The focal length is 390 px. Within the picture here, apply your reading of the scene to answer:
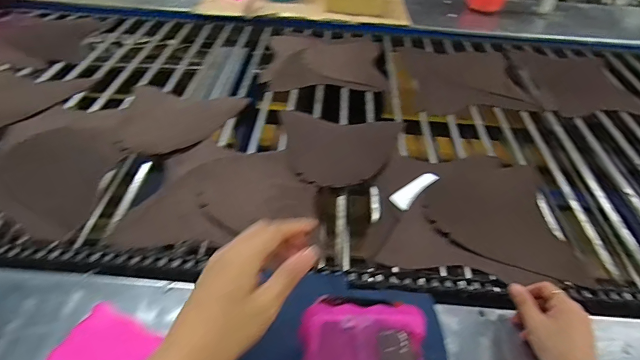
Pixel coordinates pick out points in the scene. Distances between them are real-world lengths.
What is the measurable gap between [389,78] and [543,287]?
625 millimetres

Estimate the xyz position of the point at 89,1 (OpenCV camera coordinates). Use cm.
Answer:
(-69.7, -54.0, 118.5)

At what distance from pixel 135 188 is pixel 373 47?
28.52 inches

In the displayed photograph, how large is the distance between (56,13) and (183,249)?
3.200 ft

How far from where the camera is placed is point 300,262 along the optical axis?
0.302 m

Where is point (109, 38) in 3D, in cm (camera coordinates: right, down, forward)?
(-55.4, -37.2, 103.1)

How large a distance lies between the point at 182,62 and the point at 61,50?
30.9cm

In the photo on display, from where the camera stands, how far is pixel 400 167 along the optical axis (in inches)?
28.00

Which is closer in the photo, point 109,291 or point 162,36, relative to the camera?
point 109,291

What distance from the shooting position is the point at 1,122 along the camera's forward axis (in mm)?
768

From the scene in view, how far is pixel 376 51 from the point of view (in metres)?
1.053

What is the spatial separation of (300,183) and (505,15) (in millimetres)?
1039

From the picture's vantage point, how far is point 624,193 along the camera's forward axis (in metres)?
0.701

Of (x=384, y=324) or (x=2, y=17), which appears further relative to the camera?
(x=2, y=17)

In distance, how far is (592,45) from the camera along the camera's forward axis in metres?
1.082

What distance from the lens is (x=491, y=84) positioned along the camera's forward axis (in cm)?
97.3

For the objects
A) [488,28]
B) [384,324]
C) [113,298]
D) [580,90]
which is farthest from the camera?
[488,28]

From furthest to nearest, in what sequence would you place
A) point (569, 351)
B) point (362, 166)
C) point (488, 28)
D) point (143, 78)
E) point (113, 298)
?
point (488, 28), point (143, 78), point (362, 166), point (113, 298), point (569, 351)

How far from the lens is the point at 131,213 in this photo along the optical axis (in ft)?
2.017

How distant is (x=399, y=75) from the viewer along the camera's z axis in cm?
97.8

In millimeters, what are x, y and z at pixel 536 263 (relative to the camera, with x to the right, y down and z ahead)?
(343, 132, 619)

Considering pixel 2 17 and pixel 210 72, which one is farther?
pixel 2 17

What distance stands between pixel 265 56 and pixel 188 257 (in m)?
0.623
